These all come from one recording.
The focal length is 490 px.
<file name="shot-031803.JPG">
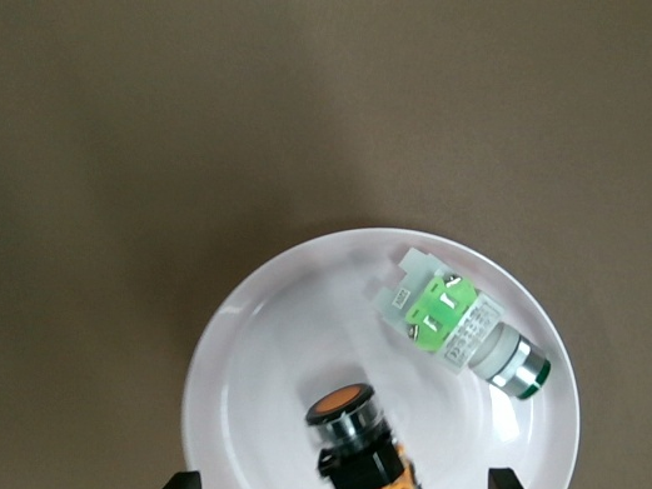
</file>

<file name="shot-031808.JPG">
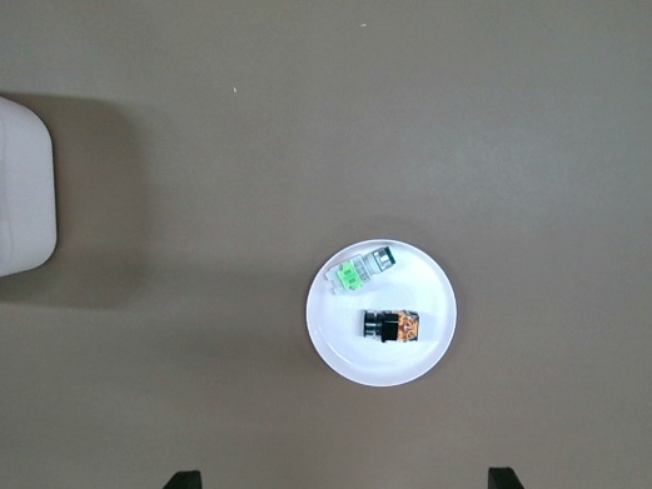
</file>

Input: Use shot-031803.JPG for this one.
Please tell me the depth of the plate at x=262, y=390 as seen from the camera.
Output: 23.9cm
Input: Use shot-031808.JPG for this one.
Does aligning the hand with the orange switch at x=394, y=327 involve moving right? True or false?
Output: true
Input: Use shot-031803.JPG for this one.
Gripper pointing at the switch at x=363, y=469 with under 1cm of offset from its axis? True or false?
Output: false
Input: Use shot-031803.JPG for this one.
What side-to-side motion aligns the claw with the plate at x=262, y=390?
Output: left 4.5cm
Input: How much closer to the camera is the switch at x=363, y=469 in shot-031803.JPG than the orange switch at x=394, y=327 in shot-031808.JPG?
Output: 37.4cm
